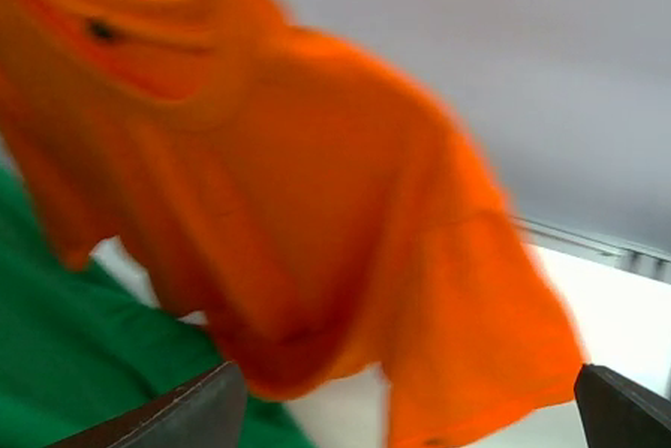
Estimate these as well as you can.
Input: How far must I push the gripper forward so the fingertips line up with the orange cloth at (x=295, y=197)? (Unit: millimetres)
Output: 136
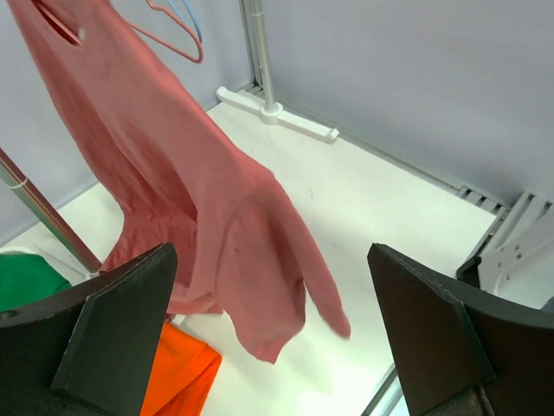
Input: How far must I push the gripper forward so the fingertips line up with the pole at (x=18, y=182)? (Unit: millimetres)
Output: 212
